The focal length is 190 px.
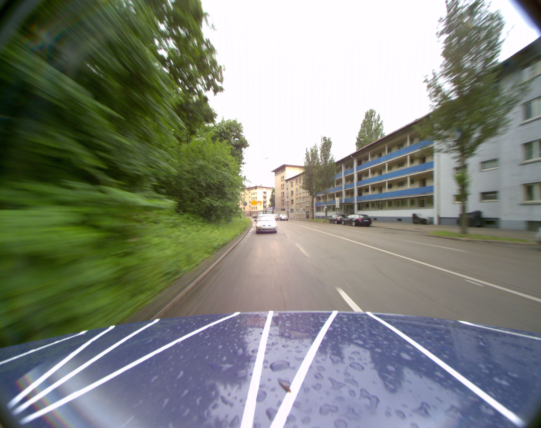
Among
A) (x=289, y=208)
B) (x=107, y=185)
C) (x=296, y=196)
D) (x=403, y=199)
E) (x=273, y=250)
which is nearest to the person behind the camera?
(x=107, y=185)

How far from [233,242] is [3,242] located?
875 centimetres

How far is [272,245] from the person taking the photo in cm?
973

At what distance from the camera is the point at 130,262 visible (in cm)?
336

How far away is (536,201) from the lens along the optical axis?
1226 centimetres

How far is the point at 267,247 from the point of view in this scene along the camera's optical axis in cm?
938

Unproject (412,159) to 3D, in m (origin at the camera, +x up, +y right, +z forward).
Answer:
(7.22, 18.10, 24.46)

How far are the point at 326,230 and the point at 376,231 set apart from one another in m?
4.36

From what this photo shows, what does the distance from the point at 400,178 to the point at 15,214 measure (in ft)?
99.3

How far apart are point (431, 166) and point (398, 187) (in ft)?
19.6

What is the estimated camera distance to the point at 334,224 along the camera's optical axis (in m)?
27.0

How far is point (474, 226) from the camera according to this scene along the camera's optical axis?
16.2 m

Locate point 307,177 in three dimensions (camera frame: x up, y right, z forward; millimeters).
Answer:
(8298, 7843, 41433)

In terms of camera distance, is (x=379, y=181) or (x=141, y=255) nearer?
(x=141, y=255)

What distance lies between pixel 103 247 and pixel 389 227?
77.6 ft

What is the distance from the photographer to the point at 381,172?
30.1 meters

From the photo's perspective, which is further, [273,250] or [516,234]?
[516,234]

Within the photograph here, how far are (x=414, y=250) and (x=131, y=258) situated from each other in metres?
10.0

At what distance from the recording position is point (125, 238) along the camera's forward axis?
2918mm

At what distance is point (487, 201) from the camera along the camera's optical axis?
53.2ft

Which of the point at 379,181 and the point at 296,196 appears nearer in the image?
the point at 379,181

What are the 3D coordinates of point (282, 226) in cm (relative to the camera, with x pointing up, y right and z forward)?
(-132, 142, 2433)

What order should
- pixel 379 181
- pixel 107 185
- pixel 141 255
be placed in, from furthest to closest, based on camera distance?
pixel 379 181 > pixel 107 185 > pixel 141 255
